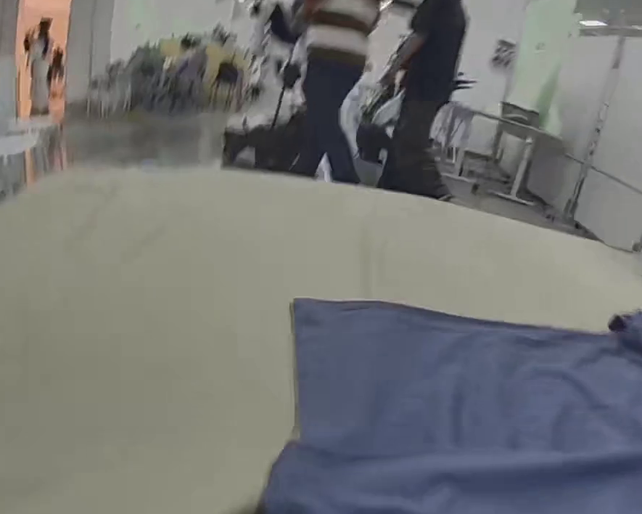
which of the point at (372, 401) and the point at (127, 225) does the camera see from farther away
The point at (127, 225).
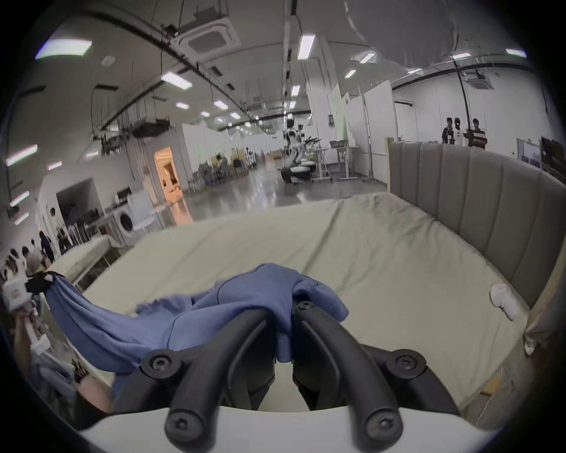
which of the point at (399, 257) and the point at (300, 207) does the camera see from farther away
The point at (300, 207).
